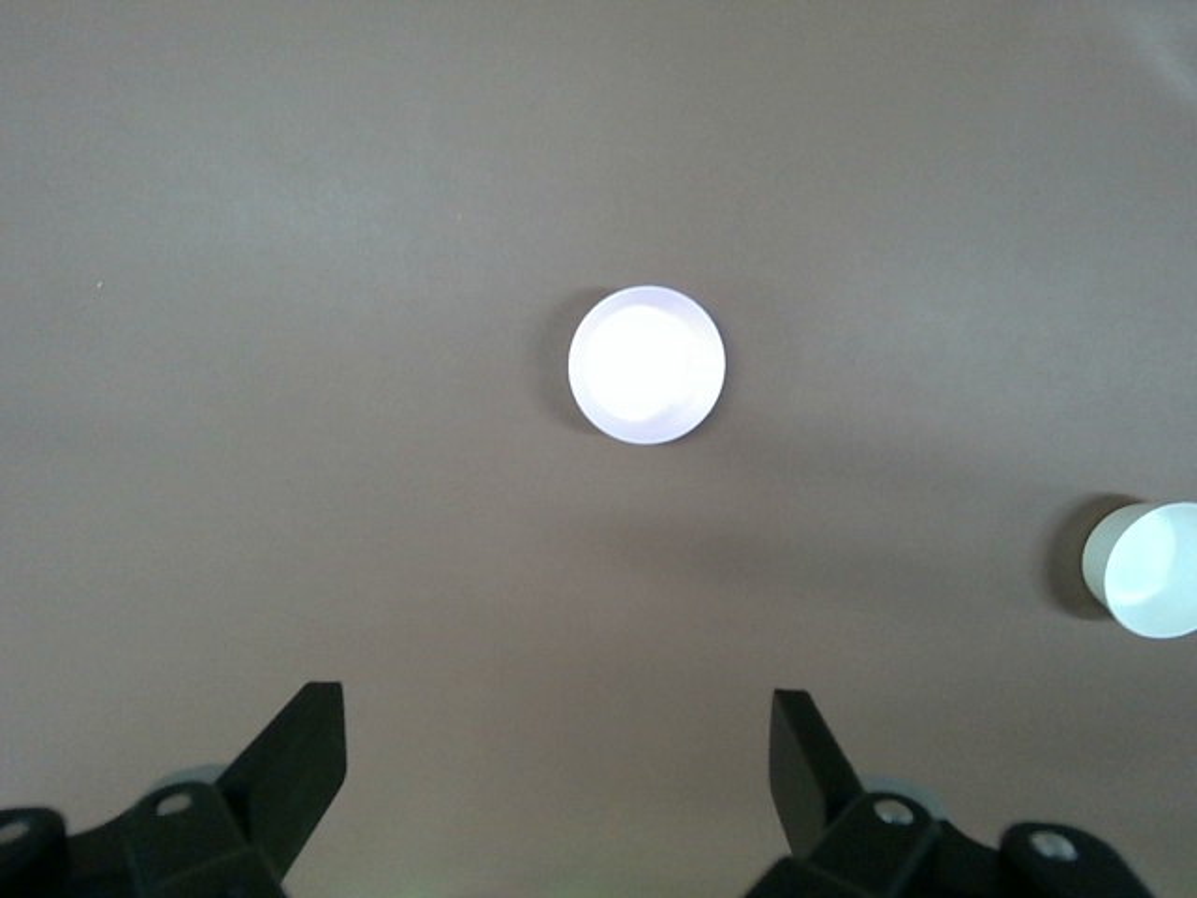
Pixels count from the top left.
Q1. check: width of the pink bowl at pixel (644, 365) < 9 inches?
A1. yes

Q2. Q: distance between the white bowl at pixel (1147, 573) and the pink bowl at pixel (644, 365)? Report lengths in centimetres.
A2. The real-world distance between the white bowl at pixel (1147, 573) and the pink bowl at pixel (644, 365) is approximately 45.8 centimetres.

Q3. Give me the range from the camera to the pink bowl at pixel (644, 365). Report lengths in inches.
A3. The pink bowl at pixel (644, 365) sits 23.4 inches from the camera.

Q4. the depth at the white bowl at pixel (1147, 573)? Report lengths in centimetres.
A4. Seen from the camera, the white bowl at pixel (1147, 573) lies at a depth of 60.4 centimetres.

